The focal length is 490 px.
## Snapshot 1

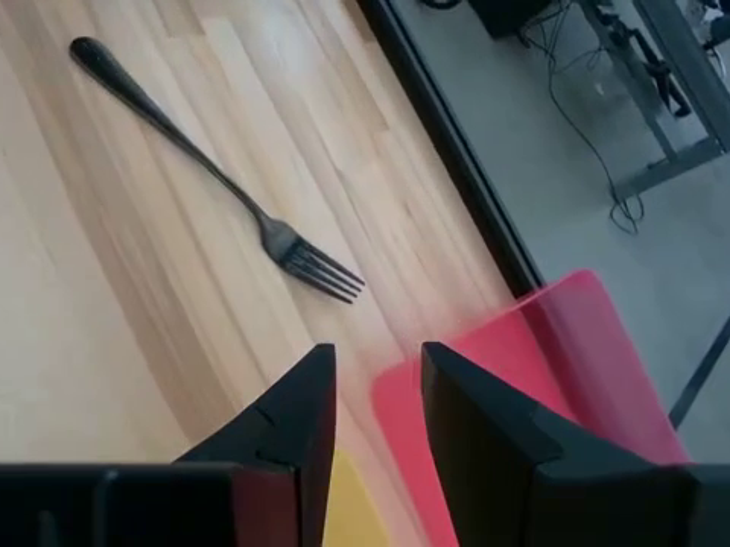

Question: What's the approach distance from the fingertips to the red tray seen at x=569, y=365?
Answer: The red tray seen at x=569, y=365: 0.233 metres.

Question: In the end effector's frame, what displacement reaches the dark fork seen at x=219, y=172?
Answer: The fingertips need to go 0.079 metres left, 0.012 metres up and 0.192 metres forward.

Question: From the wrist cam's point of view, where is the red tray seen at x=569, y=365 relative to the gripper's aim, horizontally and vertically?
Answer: About 0.168 metres right and 0.141 metres down.

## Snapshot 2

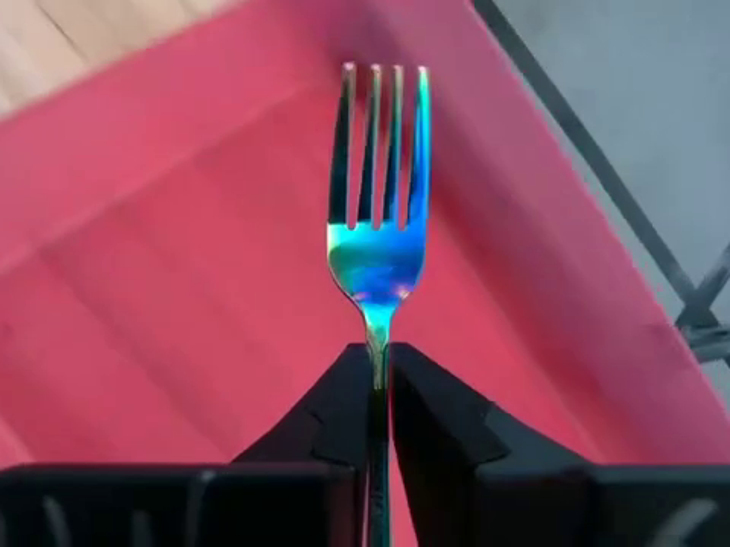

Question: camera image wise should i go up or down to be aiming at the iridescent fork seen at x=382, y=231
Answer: Up, in the camera frame.

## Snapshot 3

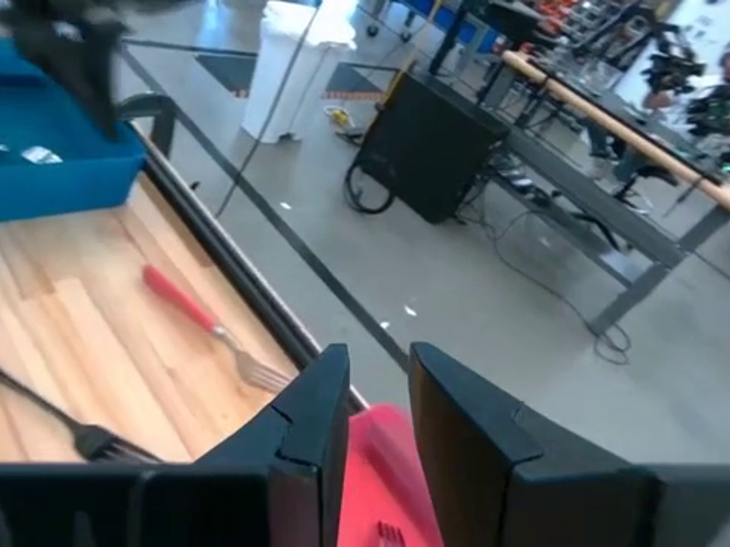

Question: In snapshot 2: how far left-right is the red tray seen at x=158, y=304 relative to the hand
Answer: Approximately 0.072 metres left.

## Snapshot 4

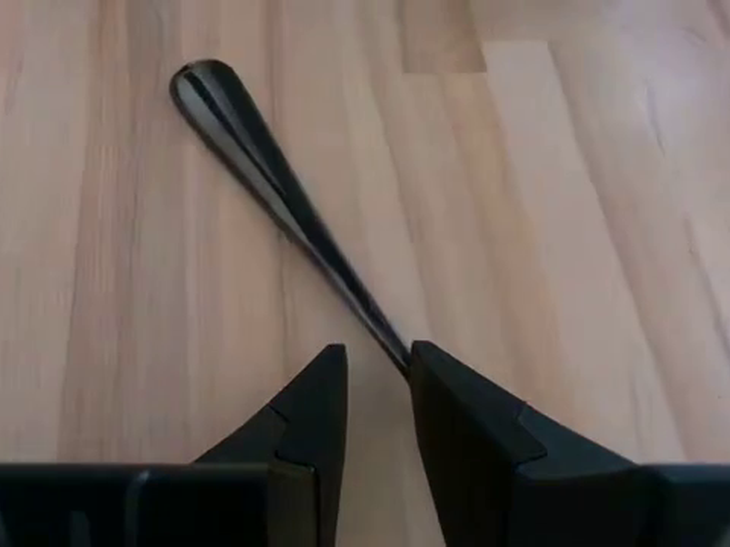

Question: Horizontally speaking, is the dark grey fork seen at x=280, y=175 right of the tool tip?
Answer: No

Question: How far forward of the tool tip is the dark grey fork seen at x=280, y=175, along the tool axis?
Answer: 0.034 metres along the approach axis.

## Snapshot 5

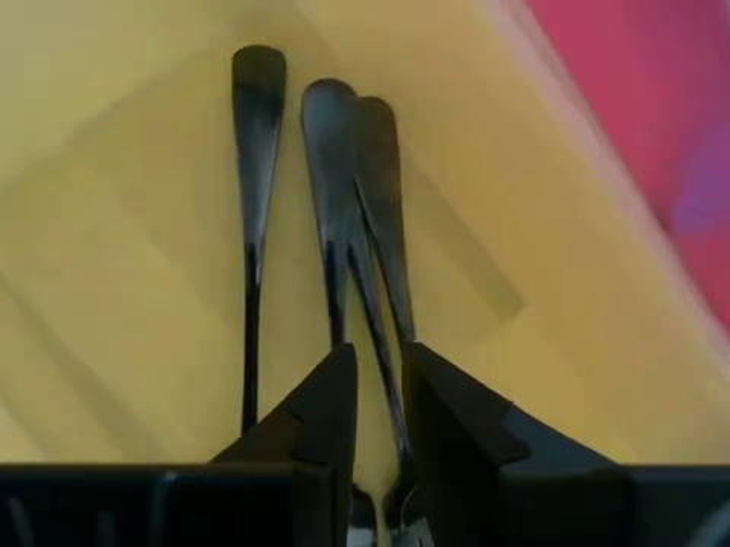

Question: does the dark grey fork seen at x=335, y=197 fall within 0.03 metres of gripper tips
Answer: No

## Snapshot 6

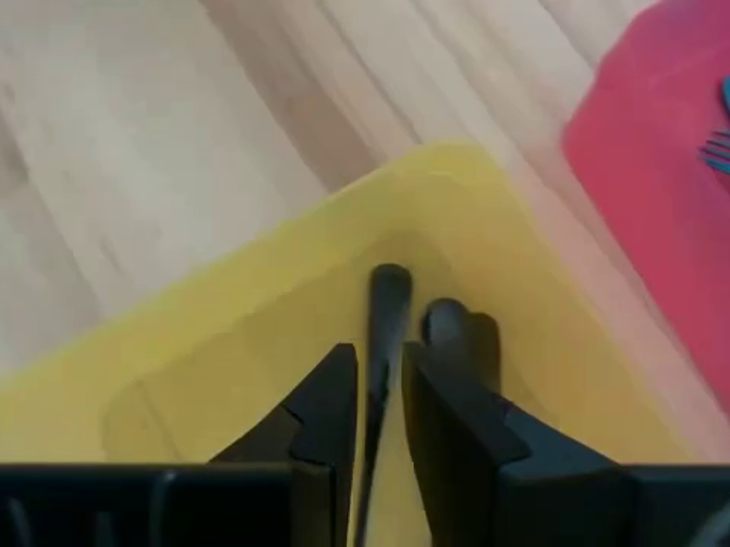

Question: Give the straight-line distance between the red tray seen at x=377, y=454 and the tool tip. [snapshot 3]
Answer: I'd put it at 0.342 metres.

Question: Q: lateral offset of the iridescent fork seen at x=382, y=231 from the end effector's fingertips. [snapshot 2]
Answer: 0.001 metres left to line up with the iridescent fork seen at x=382, y=231.

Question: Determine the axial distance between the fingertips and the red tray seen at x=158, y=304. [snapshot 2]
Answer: 0.060 metres in the pointing direction.

